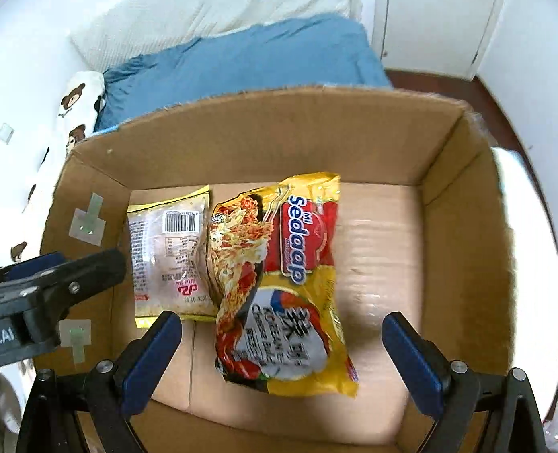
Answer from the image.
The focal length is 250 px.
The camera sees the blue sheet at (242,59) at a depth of 81.3 cm.
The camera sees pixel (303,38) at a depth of 77.8 cm.
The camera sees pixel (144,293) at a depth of 20.9 cm.
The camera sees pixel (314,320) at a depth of 17.4 cm.
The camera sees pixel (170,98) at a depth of 81.1 cm.
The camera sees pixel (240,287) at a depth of 19.0 cm.
